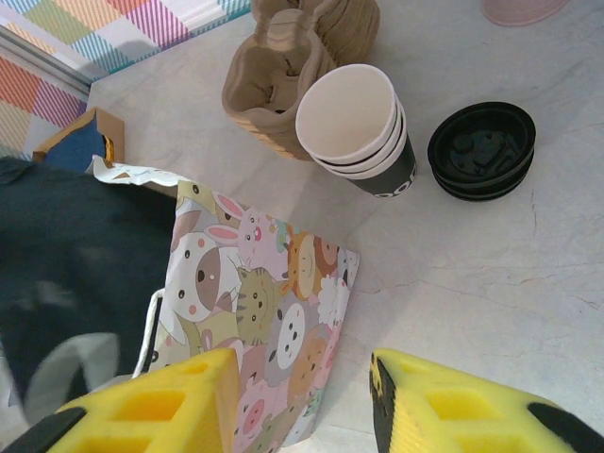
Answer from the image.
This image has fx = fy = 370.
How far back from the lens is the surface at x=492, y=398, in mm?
65

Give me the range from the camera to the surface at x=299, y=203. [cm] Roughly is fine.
48

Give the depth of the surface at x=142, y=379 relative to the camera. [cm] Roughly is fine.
7

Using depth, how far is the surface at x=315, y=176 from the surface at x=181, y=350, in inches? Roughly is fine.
13

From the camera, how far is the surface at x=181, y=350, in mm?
189

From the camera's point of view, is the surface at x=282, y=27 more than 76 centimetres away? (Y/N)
N

